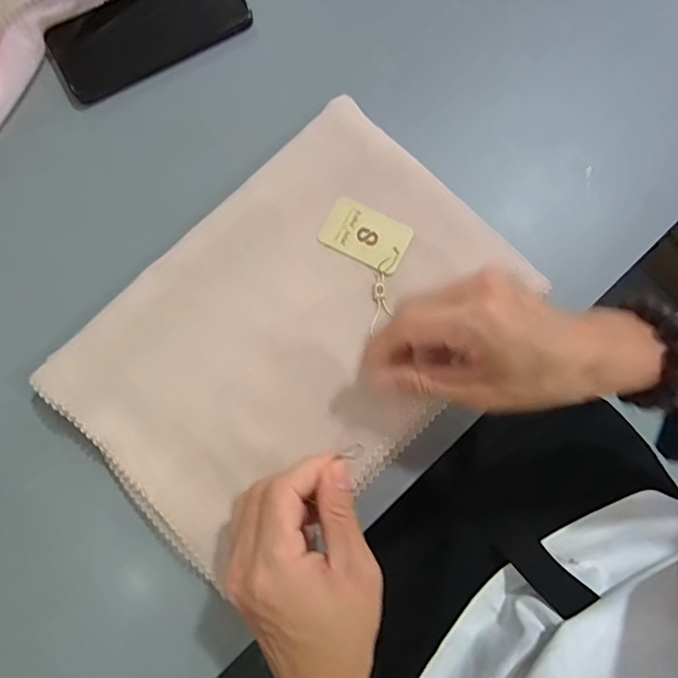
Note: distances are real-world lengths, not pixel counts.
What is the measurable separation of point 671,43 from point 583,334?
34.5 cm

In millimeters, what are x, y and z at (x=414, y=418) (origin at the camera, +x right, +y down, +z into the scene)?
(52, 55, 356)

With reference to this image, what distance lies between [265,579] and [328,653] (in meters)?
0.05

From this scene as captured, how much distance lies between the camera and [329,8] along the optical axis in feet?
1.54

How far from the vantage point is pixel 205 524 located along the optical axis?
1.142 feet

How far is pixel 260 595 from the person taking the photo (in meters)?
0.25

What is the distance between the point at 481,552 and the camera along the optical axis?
426 millimetres

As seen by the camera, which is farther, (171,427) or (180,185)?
(180,185)

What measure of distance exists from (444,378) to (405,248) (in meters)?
0.12

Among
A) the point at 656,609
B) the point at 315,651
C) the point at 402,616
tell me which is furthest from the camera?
the point at 402,616

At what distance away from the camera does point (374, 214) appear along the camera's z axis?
386 mm

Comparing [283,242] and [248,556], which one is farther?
[283,242]

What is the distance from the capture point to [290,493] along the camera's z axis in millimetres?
277

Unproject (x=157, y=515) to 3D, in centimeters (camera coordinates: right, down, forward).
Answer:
(-12.3, 11.9, 34.6)

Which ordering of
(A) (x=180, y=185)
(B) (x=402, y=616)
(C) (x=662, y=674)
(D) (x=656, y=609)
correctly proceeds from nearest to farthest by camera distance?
(C) (x=662, y=674), (D) (x=656, y=609), (B) (x=402, y=616), (A) (x=180, y=185)

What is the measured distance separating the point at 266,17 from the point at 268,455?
0.37 meters

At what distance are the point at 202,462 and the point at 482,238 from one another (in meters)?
0.26

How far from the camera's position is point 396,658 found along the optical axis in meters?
0.40

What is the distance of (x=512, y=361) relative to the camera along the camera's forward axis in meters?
0.28

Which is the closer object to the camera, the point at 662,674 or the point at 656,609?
the point at 662,674

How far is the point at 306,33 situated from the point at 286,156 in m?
0.16

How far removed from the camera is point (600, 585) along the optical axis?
401mm

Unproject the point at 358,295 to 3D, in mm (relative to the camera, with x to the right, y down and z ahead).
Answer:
(14, -32, 377)
